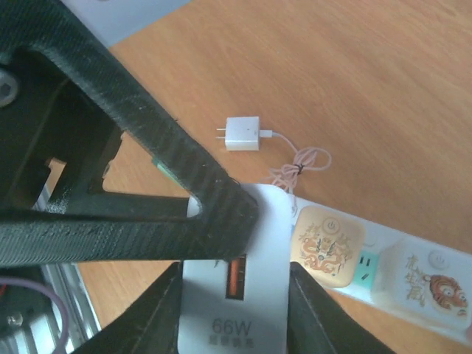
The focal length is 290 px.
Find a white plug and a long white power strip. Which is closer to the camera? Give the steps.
White plug: at (228, 316), depth: about 8.0 cm
Long white power strip: at (414, 278), depth: about 22.3 cm
Depths: 8.0 < 22.3
Closer: white plug
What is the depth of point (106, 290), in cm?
34.0
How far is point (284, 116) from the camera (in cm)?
39.9
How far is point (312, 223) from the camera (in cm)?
25.0
